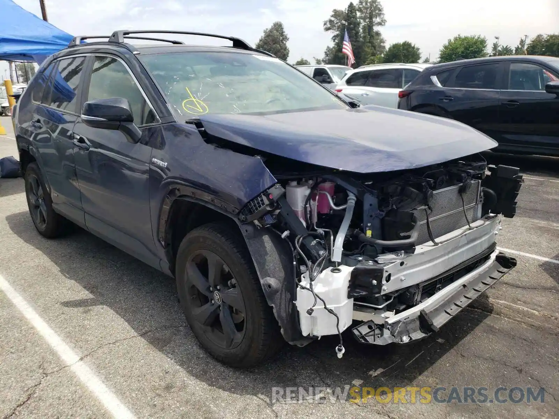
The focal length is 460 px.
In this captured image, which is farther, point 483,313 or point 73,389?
point 483,313

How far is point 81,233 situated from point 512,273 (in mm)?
4435

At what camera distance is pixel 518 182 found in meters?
3.19

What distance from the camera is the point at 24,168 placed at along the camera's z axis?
526 centimetres

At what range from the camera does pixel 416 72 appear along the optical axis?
35.0 ft

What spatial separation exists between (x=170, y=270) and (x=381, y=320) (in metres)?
1.48

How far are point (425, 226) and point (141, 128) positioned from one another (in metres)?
1.93

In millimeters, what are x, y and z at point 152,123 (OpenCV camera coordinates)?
(-835, -564, 3051)

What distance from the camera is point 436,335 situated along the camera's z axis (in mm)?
3064

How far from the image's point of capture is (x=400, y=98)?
909cm

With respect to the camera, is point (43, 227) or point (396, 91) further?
point (396, 91)

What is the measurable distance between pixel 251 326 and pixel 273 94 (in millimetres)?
1899

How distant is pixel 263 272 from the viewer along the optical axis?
7.66 feet

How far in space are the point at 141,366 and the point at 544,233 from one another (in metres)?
4.27

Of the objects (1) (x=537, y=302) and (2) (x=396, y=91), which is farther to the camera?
(2) (x=396, y=91)

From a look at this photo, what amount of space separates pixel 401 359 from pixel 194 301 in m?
1.33

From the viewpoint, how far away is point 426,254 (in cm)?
250

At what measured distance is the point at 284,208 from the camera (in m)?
2.42

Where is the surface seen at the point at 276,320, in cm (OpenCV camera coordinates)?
(-2, 58, 245)

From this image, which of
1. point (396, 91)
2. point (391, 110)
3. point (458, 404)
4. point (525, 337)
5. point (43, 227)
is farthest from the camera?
point (396, 91)

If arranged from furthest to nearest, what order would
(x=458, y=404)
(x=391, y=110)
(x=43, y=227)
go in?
1. (x=43, y=227)
2. (x=391, y=110)
3. (x=458, y=404)

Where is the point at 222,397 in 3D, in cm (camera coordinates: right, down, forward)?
(-31, 102, 252)

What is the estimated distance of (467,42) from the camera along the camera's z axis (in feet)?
178
